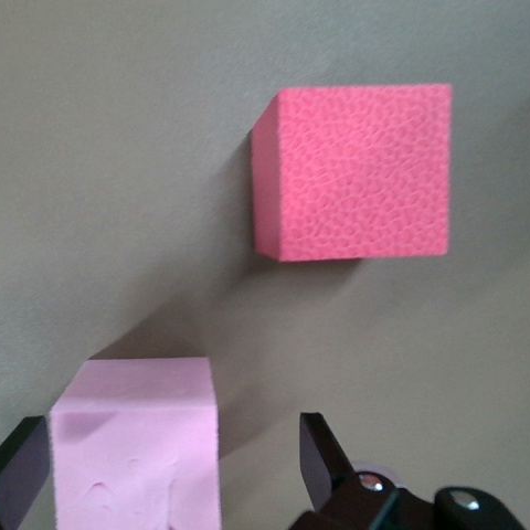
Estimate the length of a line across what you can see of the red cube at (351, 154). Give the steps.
Real span ≈ 5.9 cm
Edges: (350, 86), (354, 258)
Span in pixels = √((354 - 350)² + (258 - 86)²) = 172 px
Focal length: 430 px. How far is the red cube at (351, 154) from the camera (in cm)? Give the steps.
Depth = focal length · real span / span in pixels = 430 · 5.9 / 172 = 14.8 cm
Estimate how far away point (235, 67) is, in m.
0.202
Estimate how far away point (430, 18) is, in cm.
20.3
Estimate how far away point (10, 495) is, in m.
0.119
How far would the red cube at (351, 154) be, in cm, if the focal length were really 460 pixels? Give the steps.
Depth = focal length · real span / span in pixels = 460 · 5.9 / 172 = 15.8 cm
